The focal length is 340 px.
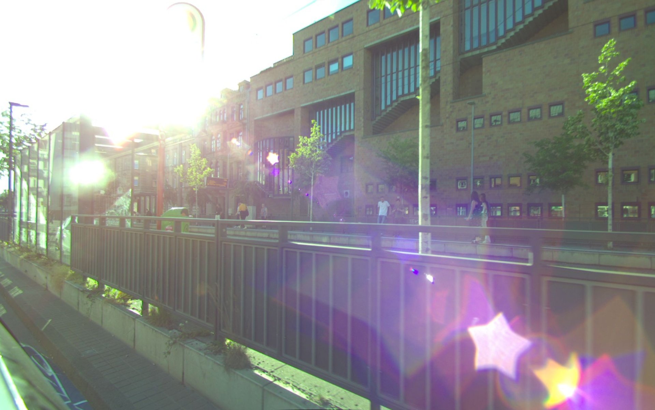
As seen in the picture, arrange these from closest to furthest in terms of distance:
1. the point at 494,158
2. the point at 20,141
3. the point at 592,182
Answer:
the point at 20,141 < the point at 592,182 < the point at 494,158

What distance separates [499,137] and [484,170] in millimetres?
2443

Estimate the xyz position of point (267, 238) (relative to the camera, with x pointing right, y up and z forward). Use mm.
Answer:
(-2745, -1717, 17101)

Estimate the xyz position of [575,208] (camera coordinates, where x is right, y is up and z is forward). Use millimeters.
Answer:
(15785, -306, 21205)

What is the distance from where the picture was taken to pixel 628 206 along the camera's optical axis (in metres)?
19.8

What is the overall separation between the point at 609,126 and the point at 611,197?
6.92 ft

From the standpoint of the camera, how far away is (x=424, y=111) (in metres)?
2.82

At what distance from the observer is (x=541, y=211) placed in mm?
22533

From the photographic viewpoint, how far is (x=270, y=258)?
10.0 meters

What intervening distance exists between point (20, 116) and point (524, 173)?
93.9 ft

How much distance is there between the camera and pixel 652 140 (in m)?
19.0

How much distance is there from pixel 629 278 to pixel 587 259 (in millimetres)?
2083

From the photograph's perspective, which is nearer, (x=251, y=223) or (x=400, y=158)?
(x=251, y=223)

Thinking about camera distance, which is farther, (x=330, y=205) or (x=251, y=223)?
(x=330, y=205)

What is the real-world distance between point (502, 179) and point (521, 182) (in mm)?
1199

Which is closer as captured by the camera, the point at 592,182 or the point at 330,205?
the point at 592,182

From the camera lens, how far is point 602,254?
8.66 m

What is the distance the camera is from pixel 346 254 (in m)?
10.4

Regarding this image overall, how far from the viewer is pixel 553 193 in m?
22.0

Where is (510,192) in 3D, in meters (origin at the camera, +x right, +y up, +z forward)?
(13.08, 0.75, 23.67)

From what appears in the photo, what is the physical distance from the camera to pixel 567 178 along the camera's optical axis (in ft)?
60.1

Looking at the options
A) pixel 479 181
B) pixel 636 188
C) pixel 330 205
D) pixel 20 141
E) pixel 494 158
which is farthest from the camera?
pixel 330 205

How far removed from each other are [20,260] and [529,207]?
84.4 ft
